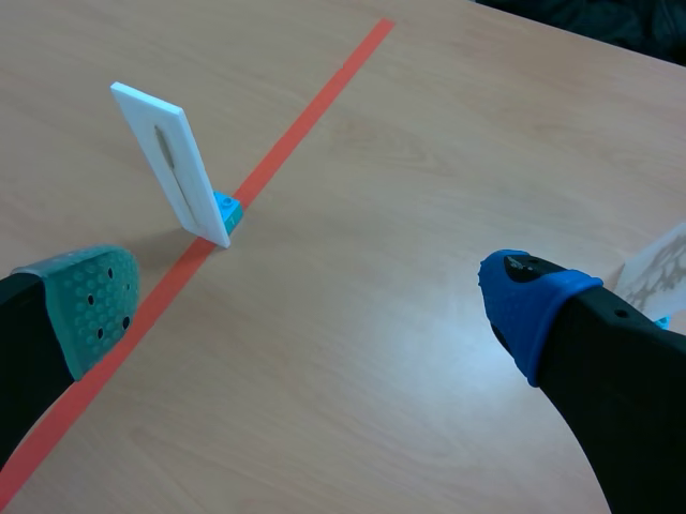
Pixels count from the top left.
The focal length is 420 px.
The camera is separated from the surface at (566, 255) by 37.7 cm.
As for the surface at (264, 379) and the surface at (658, 195), the farther away is the surface at (658, 195).
Comparing how far the surface at (137, 374) and the surface at (470, 180) are from the camera, the farther is the surface at (470, 180).
From the viewpoint of this photo, the surface at (585, 389) is 7.9 cm away.
The camera depth at the surface at (140, 171) is 40.6 cm.
